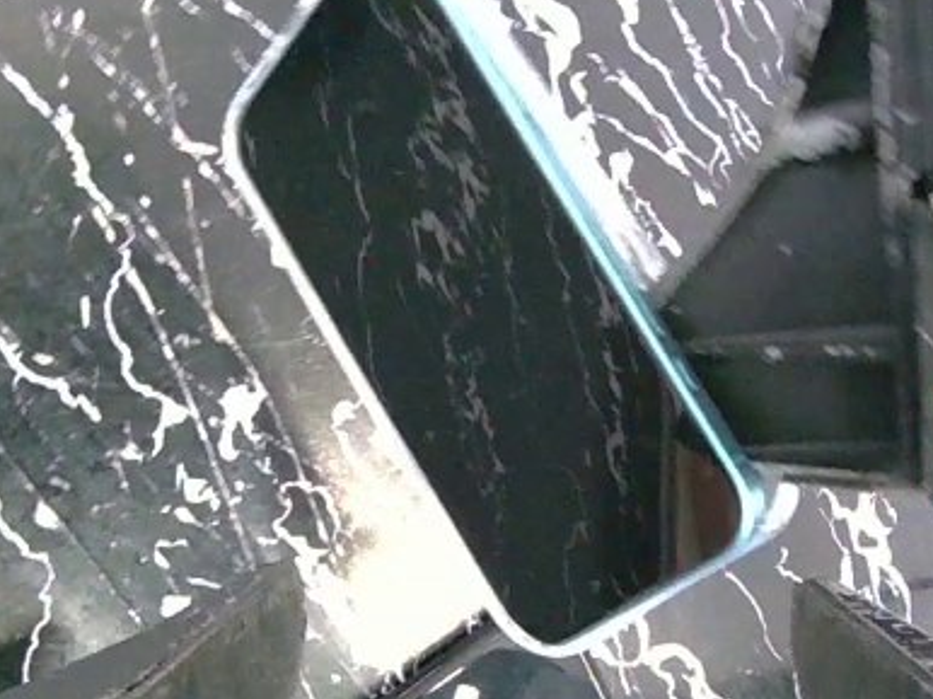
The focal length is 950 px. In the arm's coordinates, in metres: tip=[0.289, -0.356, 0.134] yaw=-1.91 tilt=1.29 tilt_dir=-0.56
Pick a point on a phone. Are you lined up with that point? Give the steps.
Phone: at (412, 172)
Going straight down, the gripper lands at: (268, 680)
Offset right in the image ≈ -0.015 m (as if seen from straight overhead; perspective puts the point's pixel right of the landing spot)
Offset up in the image ≈ 0.094 m
Image right, in the arm's axes = (cos(yaw), sin(yaw)) = (cos(-1.91), sin(-1.91)) = (-0.333, -0.943)
Image up, in the arm's axes = (-sin(yaw), cos(yaw)) = (0.943, -0.333)
Move = offset right × image right + offset up × image up = -0.015 × (-0.333, -0.943) + 0.094 × (0.943, -0.333) = (0.094, -0.017) m
Goal = tip + move = (0.289, -0.356) + (0.094, -0.017) = (0.383, -0.373) m
Length of the move = √(0.094² + (-0.017)²) = 0.096 m
Lined up (within 0.02 m)? 0.096 ≥ 0.02, so no
